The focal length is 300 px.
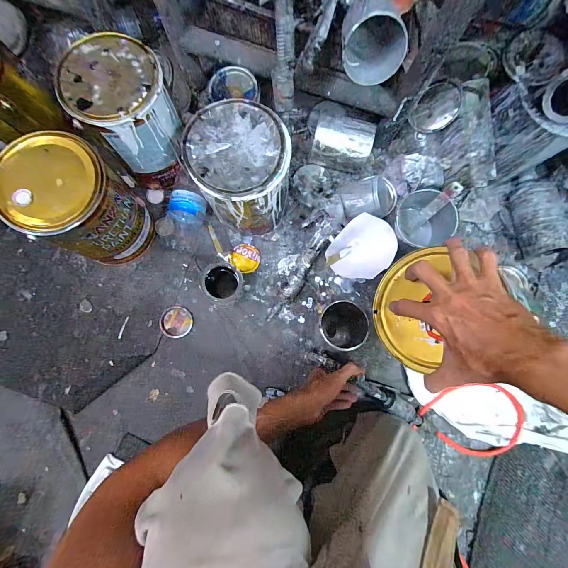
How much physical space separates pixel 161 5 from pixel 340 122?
360mm

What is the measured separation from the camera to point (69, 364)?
0.617 meters

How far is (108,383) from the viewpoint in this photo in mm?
613

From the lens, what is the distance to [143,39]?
652 millimetres

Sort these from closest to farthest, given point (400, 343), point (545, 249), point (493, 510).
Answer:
point (400, 343) → point (545, 249) → point (493, 510)

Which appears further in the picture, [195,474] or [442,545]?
[442,545]

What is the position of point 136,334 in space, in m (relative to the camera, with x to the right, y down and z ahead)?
(-0.303, 0.104, 0.615)

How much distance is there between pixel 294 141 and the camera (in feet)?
2.183

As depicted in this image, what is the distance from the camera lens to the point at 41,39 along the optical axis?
24.95 inches

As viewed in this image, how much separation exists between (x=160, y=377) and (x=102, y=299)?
20.1 centimetres

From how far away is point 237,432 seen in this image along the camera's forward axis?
0.236m

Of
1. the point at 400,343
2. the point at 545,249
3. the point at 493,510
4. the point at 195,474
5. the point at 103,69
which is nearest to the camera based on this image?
the point at 195,474

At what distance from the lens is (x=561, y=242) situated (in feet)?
1.779

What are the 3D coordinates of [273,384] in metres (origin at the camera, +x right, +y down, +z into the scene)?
(-0.021, 0.204, 0.611)

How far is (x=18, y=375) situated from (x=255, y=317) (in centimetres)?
49.7

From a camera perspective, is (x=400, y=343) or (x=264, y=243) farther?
(x=264, y=243)

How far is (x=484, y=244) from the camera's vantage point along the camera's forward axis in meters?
0.662

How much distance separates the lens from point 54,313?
0.630m

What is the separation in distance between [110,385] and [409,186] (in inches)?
28.82

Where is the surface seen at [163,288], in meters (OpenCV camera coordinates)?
(-0.253, 0.009, 0.629)

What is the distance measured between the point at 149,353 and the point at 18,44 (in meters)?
0.678

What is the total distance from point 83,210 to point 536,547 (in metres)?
1.038

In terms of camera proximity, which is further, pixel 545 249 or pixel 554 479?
pixel 554 479
